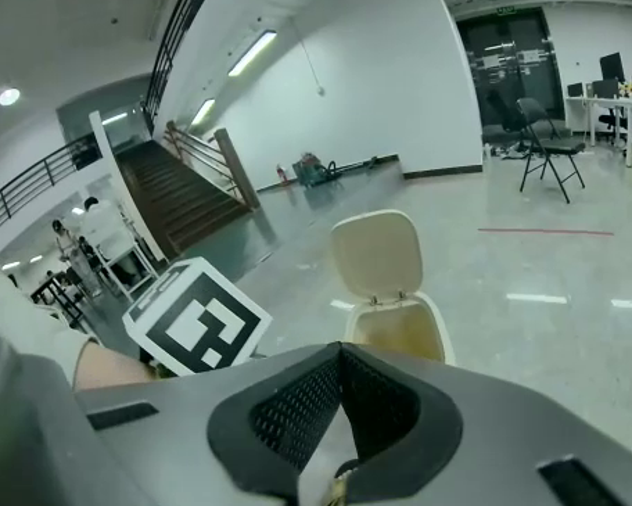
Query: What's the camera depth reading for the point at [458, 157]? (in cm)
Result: 202
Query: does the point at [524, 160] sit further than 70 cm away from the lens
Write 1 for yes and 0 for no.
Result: 1
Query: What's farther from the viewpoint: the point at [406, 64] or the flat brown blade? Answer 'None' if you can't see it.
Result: None
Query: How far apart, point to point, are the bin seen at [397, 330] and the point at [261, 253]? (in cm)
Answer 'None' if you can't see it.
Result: 107
